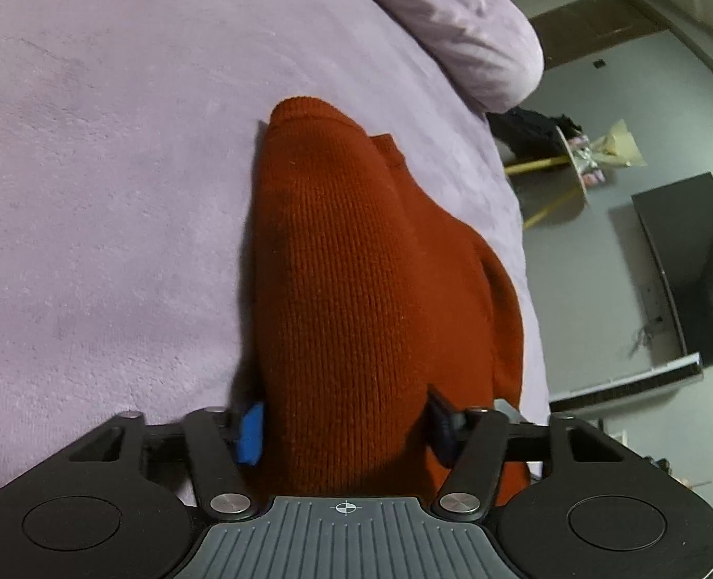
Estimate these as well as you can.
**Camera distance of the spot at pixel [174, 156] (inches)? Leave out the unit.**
5

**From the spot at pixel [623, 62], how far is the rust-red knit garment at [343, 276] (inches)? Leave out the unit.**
120

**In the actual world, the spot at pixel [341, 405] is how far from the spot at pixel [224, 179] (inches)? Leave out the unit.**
4

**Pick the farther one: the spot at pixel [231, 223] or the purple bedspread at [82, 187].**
spot at pixel [231, 223]

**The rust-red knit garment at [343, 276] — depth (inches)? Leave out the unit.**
5

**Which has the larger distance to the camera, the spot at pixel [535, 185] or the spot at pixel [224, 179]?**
spot at pixel [535, 185]

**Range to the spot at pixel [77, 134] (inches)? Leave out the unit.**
4

